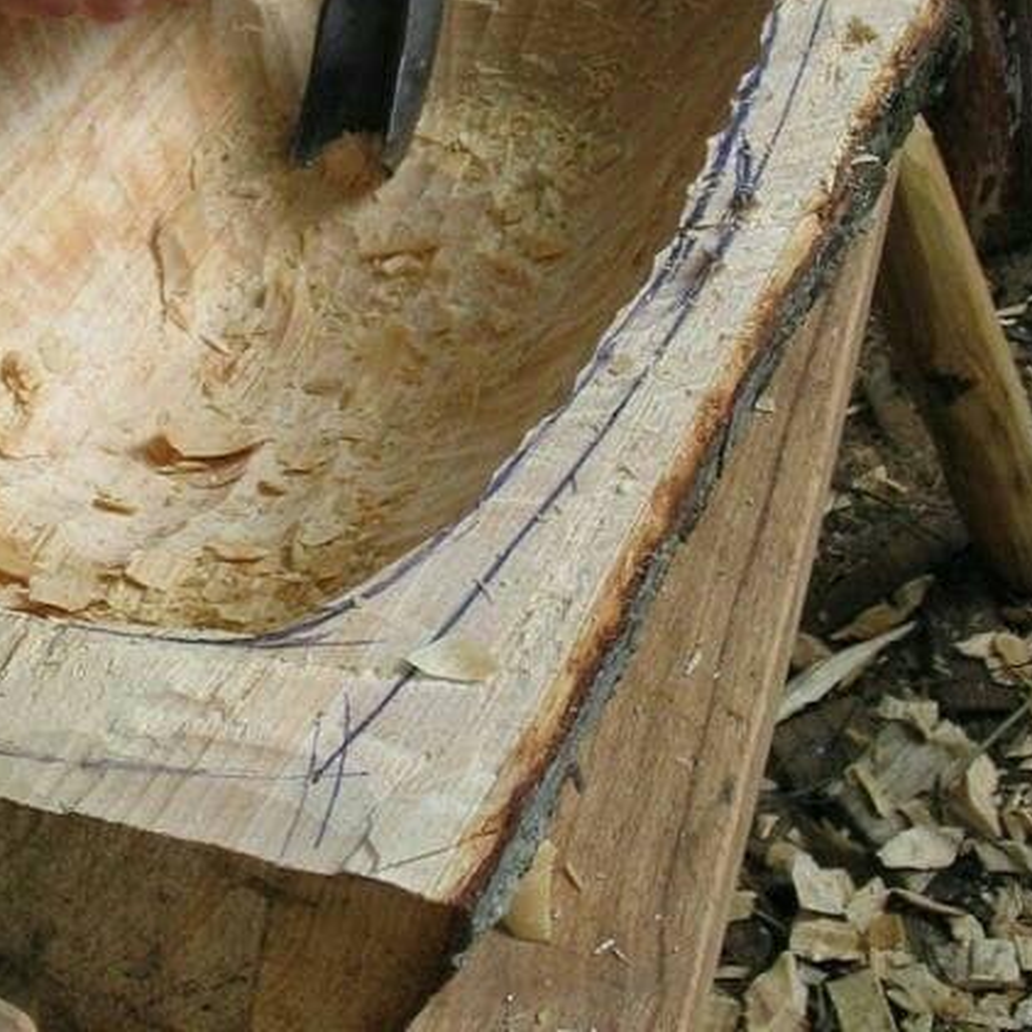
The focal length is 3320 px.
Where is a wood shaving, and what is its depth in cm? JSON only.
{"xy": [209, 436], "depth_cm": 137.1}
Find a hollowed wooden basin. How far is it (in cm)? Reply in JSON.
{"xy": [235, 289], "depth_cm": 144.5}
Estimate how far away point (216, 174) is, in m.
1.47
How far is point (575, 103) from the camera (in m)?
1.49
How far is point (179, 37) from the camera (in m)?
1.47
